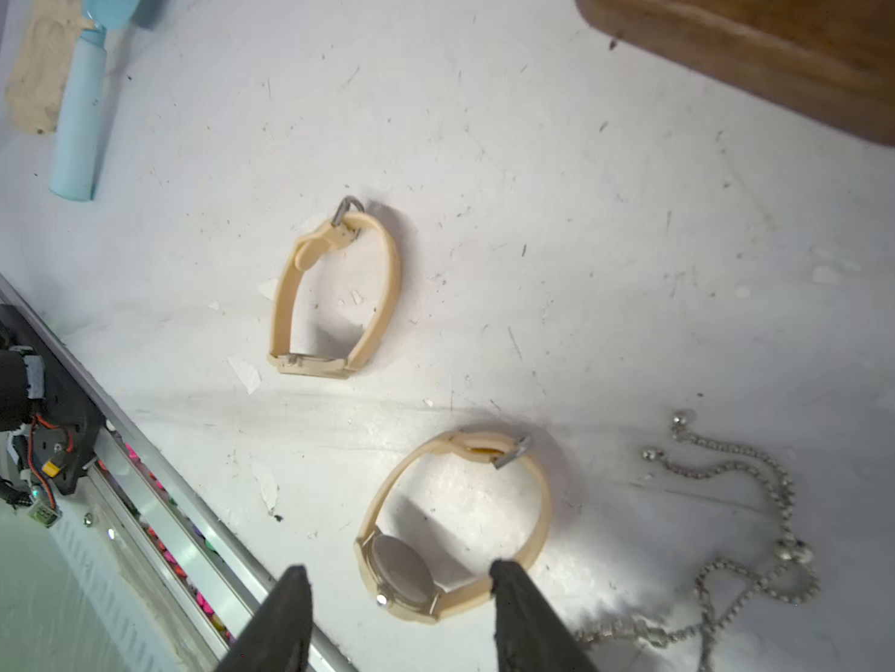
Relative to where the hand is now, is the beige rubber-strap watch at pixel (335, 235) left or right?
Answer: Left
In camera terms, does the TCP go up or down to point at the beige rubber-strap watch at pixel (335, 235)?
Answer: Up
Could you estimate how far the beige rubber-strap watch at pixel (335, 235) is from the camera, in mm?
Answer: Around 180 millimetres
